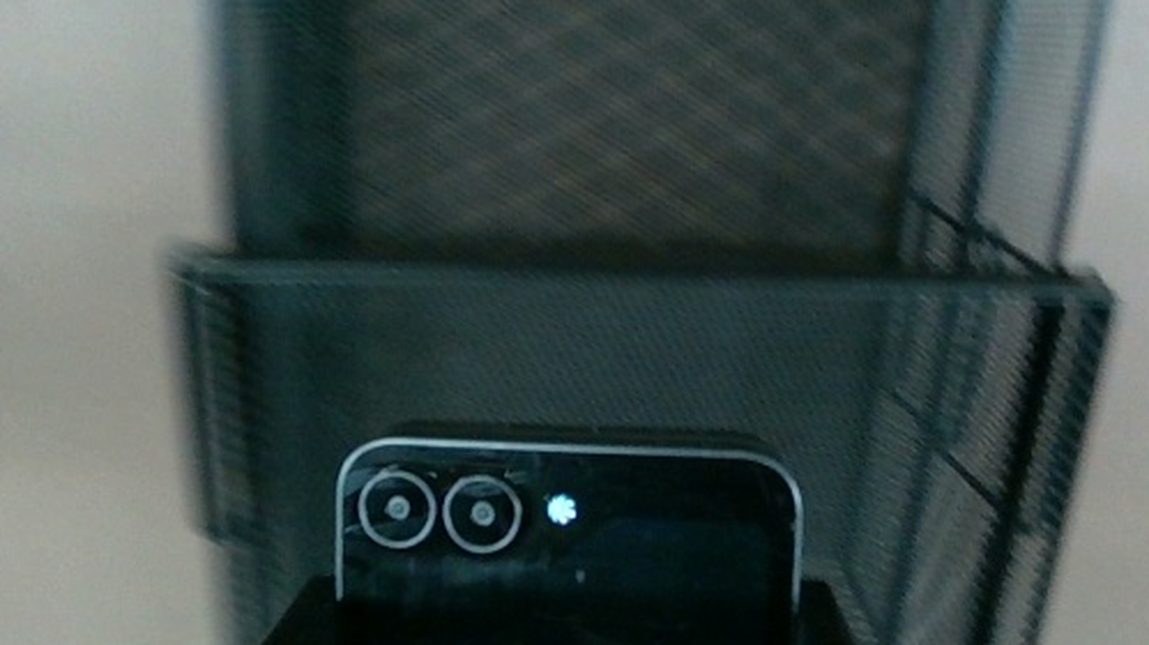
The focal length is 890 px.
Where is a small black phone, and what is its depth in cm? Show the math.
Position in the image: (574, 600)
Edge pixels: (362, 633), (793, 633)
Span in pixels = 793 - 362 = 431 px
Actual span ≈ 6.6 cm
Distance = focal length * actual span / span in pixels = 890 * 6.6 / 431 = 13.6 cm
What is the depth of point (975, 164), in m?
0.322
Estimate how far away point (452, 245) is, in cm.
37.4
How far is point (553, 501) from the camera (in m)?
0.133
